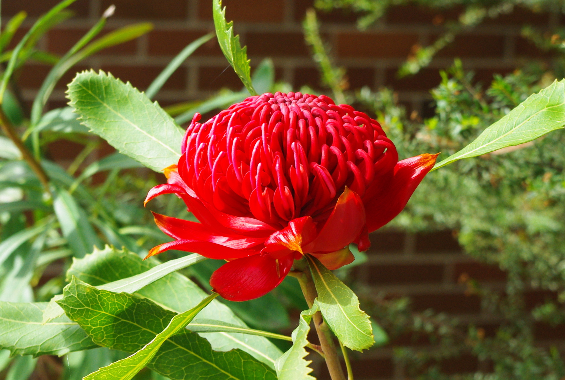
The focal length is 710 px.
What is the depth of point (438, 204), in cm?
139.2
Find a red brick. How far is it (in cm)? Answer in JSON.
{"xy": [76, 34], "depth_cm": 175.7}
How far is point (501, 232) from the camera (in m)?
1.354
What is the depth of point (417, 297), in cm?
204.2
